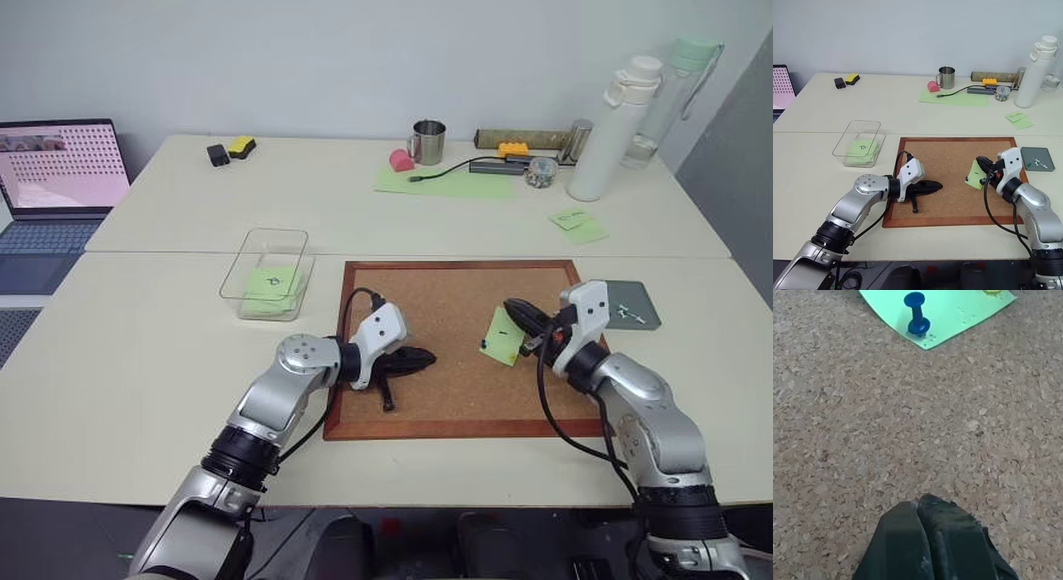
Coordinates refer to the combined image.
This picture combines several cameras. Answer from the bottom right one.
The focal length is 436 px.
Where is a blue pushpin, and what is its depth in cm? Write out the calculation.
Location: (918, 314)
Opposite edges: (914, 292), (920, 336)
Size in pixels = sqrt((920 - 914)^2 + (336 - 292)^2) = 44 px
Physical size ≈ 1.4 cm
Distance from the camera = focal length * physical size / size in pixels = 436 * 1.4 / 44 = 13.9 cm
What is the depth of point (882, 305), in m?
0.161
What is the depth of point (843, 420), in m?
0.126
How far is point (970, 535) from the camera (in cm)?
7.9
